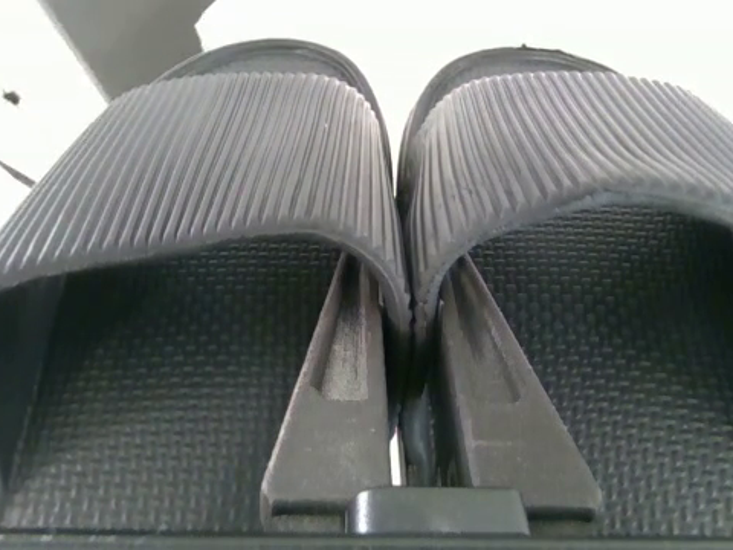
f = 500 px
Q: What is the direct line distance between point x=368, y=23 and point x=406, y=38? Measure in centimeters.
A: roughly 2.7 cm
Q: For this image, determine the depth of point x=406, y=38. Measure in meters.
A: Maybe 0.303 m.
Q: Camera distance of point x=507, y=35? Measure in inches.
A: Its depth is about 11.9 in.
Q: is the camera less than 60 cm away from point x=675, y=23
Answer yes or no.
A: yes
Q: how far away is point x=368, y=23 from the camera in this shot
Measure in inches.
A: Close to 12.2 in.
